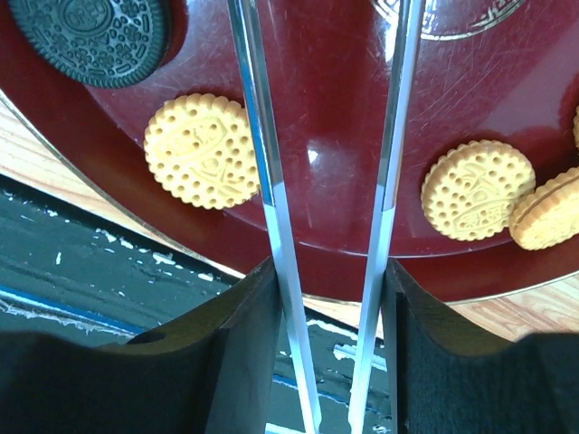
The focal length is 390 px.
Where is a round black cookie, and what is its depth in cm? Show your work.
Location: (99, 38)
Endpoints: (32, 43), (166, 43)
Span in the image = 166 − 32 = 134 px
Physical span ≈ 4.1 cm
Depth = focal length × physical span ÷ span in the image = 390 × 4.1 ÷ 134 = 11.9 cm
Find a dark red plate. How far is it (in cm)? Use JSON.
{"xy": [516, 54], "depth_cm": 14.4}
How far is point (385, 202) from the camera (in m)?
0.13
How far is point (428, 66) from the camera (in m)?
0.14
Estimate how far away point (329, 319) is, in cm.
23.5
